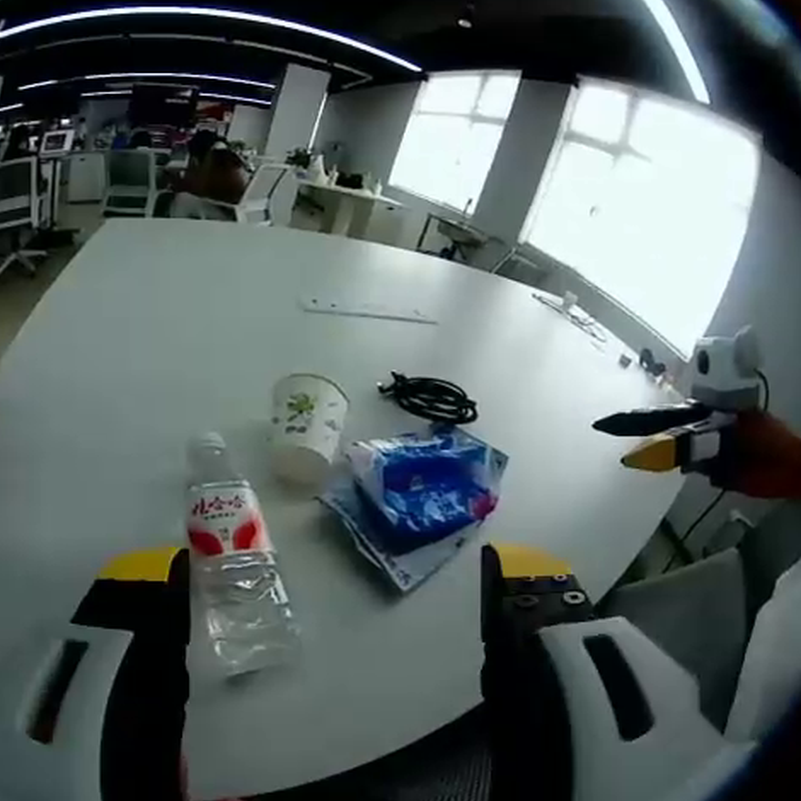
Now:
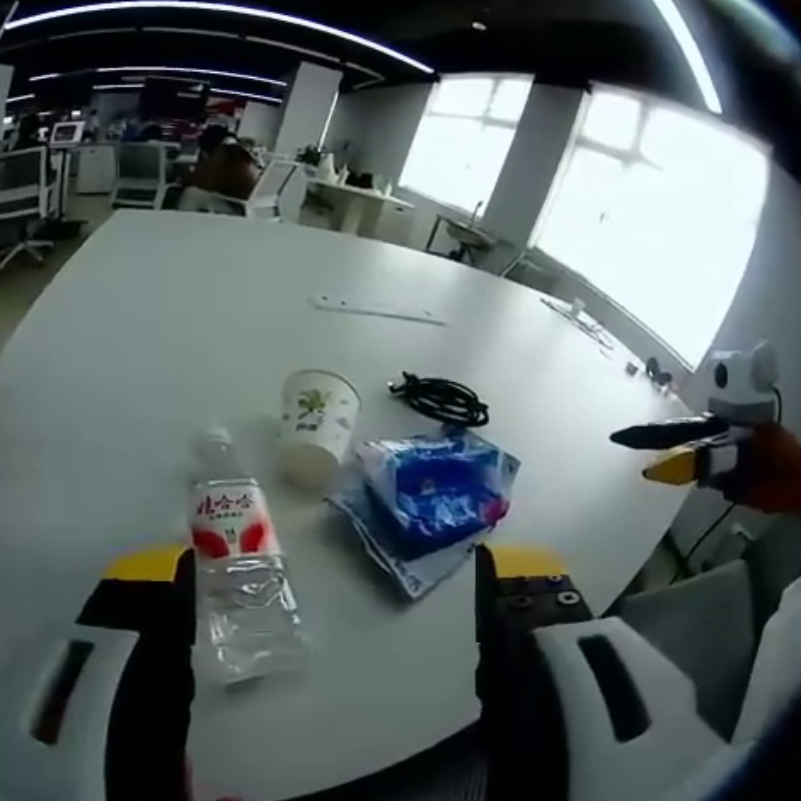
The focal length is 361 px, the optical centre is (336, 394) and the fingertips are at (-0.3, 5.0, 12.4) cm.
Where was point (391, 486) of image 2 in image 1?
[378, 484]
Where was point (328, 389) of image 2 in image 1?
[316, 392]
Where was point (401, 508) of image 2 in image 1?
[389, 505]
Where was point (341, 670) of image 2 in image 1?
[334, 662]
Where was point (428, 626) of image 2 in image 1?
[419, 618]
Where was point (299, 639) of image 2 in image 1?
[292, 633]
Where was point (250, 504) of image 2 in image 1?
[242, 504]
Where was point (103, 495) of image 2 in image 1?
[101, 501]
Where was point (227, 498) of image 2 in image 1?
[220, 499]
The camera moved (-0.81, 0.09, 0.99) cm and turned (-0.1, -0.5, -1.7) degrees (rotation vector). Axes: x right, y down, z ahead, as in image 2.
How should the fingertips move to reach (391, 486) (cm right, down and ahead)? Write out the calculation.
Same point in image 1: (378, 484)
Lens distortion: small
With the camera's turn undone = (378, 484) rotated by (0.1, 0.5, 1.7) degrees = (378, 485)
Shift in x = 378 - 391 = -13 px
Pixels from centre = 378 - 336 = 42 px
Depth = (focal length · move right - pixels from centre · move ahead) / shift = (361 · (-0.81) - 42 · 0.99) / (-13) = (-292.41 - 41.58) / (-13) = -333.99 / (-13) = 25.7 cm
Right of the camera ≈ 4.0 cm
Down from the camera ≈ 6.8 cm
Offset = (right, down, depth) - fingertips = (4.0, 6.8, 25.7) - (-0.3, 5.0, 12.4) = (4.3, 1.8, 13.3) cm
Between the fingers? no
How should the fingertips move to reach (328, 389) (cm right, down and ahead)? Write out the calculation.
Same point in image 1: (316, 392)
Lens distortion: too large to triangulate
Depth ≈ 30.3 cm
Right of the camera = (x - centre x) · depth / focal length = (328 - 336) · 30.3 / 361 = -0.7 cm
Down from the camera = (y - centre y) · depth / focal length = (389 - 394) · 30.3 / 361 = -0.4 cm
Offset = (right, down, depth) - fingertips = (-0.7, -0.4, 30.3) - (-0.3, 5.0, 12.4) = (-0.4, -5.4, 17.9) cm
Between the fingers? no
